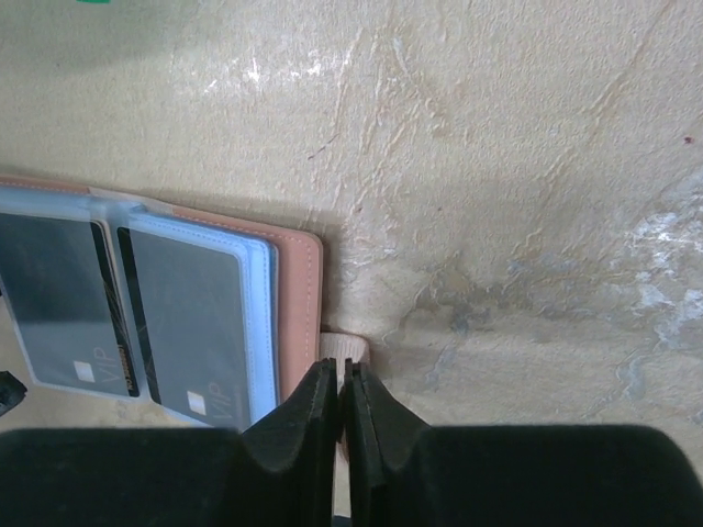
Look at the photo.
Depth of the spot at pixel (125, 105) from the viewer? 16.6 centimetres
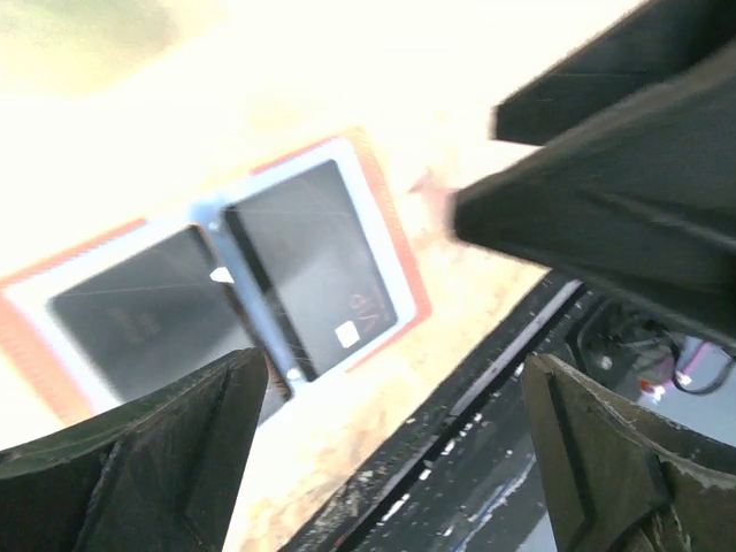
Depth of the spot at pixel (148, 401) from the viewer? 10.4 centimetres
